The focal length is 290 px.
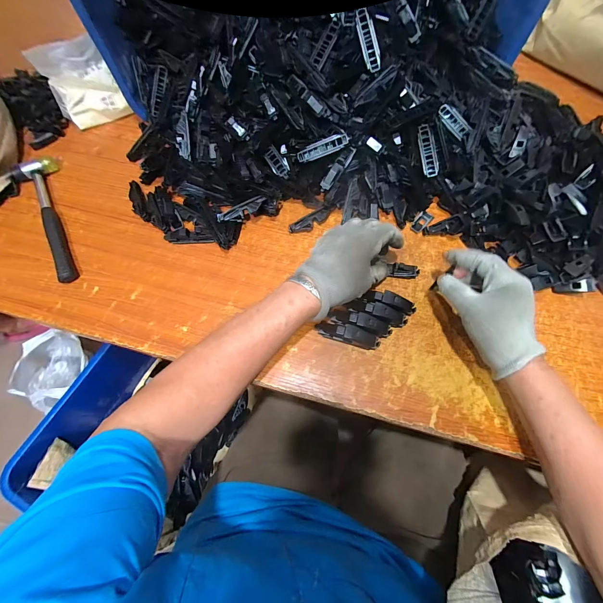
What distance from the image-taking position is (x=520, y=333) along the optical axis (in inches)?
11.23

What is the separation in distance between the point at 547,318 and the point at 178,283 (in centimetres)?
50.1

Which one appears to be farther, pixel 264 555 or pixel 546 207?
pixel 546 207

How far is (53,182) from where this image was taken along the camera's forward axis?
48.0cm

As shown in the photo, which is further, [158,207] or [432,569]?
[158,207]

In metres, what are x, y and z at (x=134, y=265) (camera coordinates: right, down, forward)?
(-0.242, -0.052, 0.419)

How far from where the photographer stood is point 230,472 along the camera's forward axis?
0.413 metres

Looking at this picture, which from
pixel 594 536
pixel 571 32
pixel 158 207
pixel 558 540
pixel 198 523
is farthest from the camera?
pixel 571 32

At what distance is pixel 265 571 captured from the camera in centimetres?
33.3

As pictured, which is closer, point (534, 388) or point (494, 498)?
point (534, 388)

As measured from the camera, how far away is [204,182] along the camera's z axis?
43.6 centimetres

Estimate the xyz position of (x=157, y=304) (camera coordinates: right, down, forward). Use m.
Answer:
(-0.197, 0.004, 0.394)

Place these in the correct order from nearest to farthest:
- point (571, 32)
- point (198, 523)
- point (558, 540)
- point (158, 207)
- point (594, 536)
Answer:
point (594, 536), point (558, 540), point (198, 523), point (158, 207), point (571, 32)

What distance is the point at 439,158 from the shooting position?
1.366 ft

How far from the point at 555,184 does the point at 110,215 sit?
64.7 centimetres

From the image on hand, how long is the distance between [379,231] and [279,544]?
0.392 m

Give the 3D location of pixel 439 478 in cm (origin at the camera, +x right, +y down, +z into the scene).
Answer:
(19.4, 24.9, 40.6)

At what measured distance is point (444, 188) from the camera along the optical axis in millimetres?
423

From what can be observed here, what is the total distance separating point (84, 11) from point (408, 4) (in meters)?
0.441

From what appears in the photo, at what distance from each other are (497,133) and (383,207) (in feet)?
0.646

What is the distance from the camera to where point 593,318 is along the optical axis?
378 millimetres

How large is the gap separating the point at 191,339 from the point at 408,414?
0.935 feet

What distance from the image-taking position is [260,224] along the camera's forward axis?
17.54 inches
